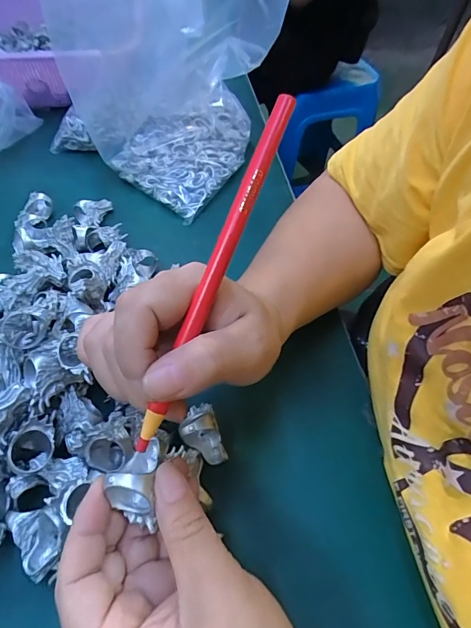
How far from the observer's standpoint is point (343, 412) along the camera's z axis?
0.30 metres

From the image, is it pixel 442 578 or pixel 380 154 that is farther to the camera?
pixel 380 154

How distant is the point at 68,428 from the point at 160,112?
33.5 cm

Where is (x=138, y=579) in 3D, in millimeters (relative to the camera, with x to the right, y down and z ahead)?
(-45, 119, 184)

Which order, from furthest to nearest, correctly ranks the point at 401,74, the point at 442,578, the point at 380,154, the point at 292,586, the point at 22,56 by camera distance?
1. the point at 401,74
2. the point at 22,56
3. the point at 380,154
4. the point at 292,586
5. the point at 442,578

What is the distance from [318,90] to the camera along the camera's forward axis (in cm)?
91.3

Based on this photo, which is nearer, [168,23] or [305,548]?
[305,548]

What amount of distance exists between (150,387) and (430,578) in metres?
0.17

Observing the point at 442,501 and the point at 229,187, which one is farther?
the point at 229,187

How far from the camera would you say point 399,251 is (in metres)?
0.29

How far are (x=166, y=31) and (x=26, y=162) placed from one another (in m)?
0.23

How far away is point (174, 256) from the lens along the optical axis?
0.36 metres

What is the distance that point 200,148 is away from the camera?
407mm

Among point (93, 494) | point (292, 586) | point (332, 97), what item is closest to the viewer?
point (93, 494)

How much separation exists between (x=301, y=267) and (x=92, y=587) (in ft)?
0.69

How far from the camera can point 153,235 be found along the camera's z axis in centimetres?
37.7

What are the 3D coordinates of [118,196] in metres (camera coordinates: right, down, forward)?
(-0.125, -0.125, 0.402)

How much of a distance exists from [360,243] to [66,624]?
0.921 feet

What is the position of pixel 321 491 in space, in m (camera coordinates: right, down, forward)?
(0.055, 0.116, 0.275)

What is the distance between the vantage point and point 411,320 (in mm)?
235

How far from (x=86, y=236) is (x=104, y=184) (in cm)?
9.4

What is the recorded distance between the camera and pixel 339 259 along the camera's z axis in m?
0.29

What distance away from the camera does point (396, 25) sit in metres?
1.55
